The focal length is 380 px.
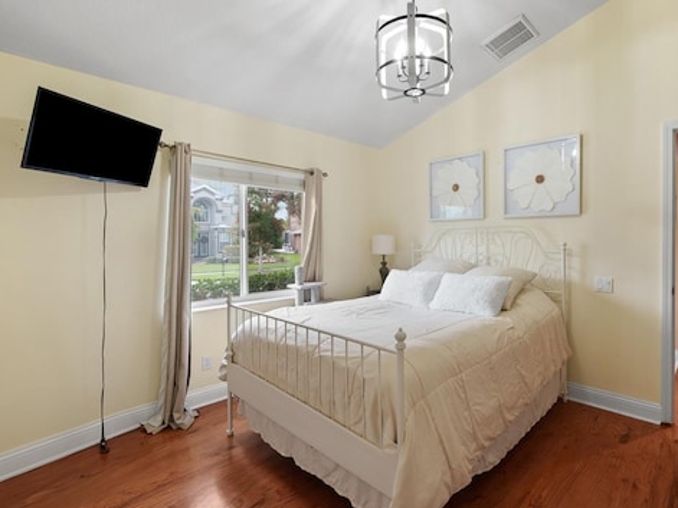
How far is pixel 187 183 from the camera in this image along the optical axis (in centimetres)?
305

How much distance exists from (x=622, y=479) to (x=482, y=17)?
3.14 meters

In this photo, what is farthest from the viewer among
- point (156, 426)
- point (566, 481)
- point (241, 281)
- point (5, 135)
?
point (241, 281)

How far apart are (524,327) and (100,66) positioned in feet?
10.8

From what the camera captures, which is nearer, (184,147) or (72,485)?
(72,485)

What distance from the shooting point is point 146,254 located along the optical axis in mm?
3018

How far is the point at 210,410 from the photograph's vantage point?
3.23 metres

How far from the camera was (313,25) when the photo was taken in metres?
2.66

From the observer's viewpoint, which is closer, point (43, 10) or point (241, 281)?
point (43, 10)

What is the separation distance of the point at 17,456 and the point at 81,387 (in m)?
0.44

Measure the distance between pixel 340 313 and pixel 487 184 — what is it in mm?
1905

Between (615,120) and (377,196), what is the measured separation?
2.52 metres

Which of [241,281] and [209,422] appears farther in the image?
[241,281]

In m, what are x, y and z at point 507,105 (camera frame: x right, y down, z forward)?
(1.55, -1.35, 3.32)

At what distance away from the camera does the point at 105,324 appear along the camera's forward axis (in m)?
2.84

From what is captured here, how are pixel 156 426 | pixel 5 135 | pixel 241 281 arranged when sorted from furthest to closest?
1. pixel 241 281
2. pixel 156 426
3. pixel 5 135

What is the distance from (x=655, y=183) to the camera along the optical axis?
8.23 feet

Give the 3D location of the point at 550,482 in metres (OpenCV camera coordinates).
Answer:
(1.18, 1.26, 2.01)

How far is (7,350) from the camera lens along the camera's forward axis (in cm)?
249

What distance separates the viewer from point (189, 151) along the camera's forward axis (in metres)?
3.07

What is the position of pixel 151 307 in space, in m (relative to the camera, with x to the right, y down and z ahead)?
(-1.38, 0.40, 3.06)

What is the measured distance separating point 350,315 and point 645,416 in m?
2.30

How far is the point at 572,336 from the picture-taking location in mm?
2980
